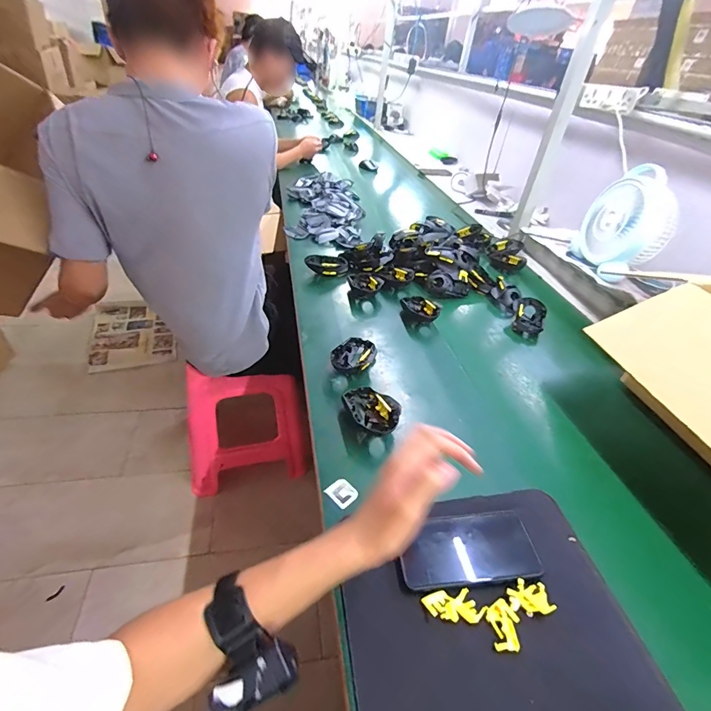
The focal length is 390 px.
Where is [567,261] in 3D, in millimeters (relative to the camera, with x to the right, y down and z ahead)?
(582, -258, 1064)

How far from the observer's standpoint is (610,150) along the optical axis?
1.320 meters

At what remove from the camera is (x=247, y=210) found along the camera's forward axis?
0.827 m

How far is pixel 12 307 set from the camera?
3.327 feet

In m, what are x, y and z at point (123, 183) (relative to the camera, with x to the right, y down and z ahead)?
(-0.445, -0.329, 0.743)

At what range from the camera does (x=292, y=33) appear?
71.41 inches

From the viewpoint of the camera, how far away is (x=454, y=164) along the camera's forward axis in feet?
7.326

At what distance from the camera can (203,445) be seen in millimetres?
1197

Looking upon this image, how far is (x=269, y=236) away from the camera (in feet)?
4.902

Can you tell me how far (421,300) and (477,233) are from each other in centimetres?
48.5

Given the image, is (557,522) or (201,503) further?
(201,503)

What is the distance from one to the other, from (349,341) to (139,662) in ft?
1.802

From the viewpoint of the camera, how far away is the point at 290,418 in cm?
129.6

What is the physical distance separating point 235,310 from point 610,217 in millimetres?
972

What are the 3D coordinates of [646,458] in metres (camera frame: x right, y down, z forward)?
(0.626, 0.222, 0.835)

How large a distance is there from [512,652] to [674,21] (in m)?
1.967

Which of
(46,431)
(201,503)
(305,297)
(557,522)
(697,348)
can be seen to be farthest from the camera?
(46,431)

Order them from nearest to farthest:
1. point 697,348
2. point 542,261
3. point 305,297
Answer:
point 697,348
point 305,297
point 542,261

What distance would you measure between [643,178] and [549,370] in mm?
505

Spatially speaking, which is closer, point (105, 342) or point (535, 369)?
point (535, 369)

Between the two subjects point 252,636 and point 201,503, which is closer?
point 252,636

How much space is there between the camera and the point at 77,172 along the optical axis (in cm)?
71.8

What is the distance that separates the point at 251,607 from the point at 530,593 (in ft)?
0.987
